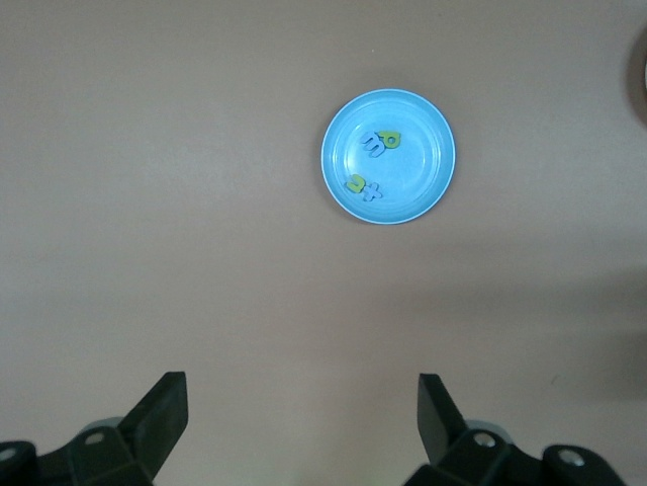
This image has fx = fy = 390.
- Ignore everything else; how wide is the blue plate? A rough figure will do.
- about 198 millimeters
- what is distance of the blue plate to the camera
A rough figure will do.
- about 600 millimeters
